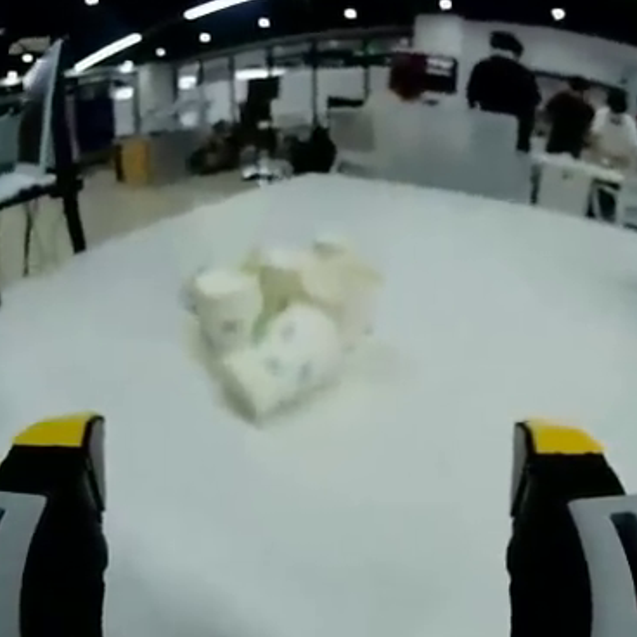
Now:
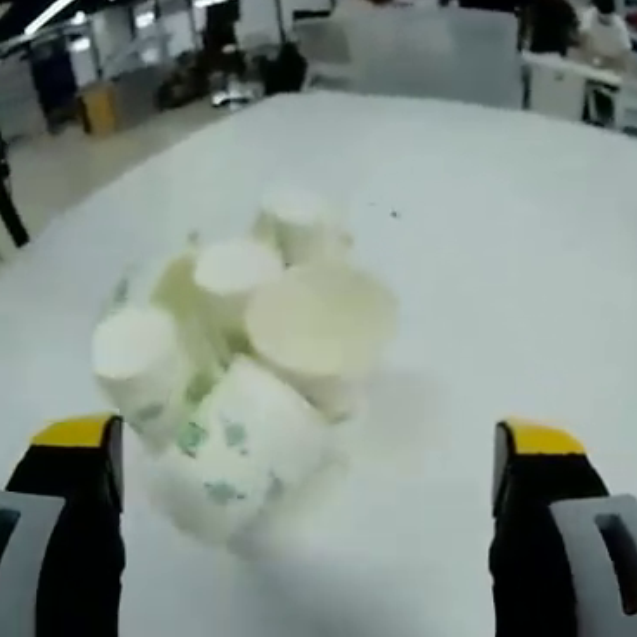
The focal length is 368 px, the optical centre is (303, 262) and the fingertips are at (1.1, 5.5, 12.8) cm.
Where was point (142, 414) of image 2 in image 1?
[224, 327]
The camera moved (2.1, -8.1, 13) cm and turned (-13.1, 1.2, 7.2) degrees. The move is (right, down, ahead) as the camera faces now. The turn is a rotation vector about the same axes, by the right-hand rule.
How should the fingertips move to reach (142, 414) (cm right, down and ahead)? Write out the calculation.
Match in image 1: (224, 327)
Lens distortion: too large to triangulate
Estimated depth ≈ 16.6 cm
Right of the camera ≈ -8.3 cm
Down from the camera ≈ 7.9 cm
Offset = (right, down, depth) − fingertips = (-8.3, 7.9, 16.6) − (1.1, 5.5, 12.8) = (-9.4, 2.4, 3.8) cm
Between the fingers? no
